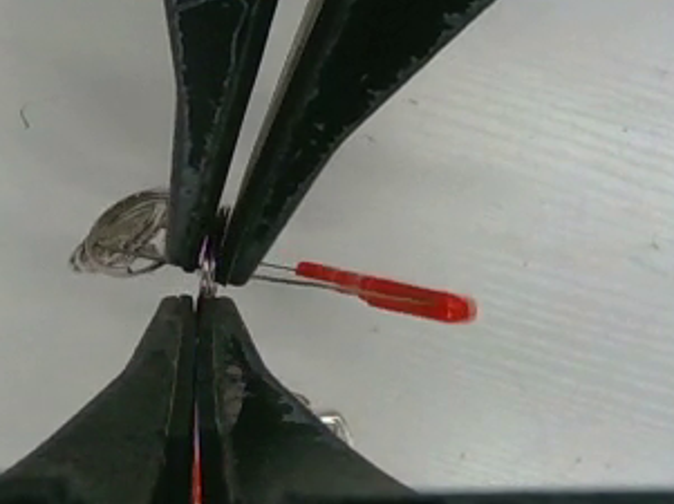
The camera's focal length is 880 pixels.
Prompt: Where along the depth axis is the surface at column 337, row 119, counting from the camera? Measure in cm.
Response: 10.2 cm

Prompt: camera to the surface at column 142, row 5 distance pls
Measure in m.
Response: 0.331 m

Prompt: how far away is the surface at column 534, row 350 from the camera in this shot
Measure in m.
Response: 0.330 m

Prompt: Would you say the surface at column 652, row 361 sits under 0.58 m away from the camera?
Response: Yes

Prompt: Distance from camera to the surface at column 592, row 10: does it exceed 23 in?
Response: No

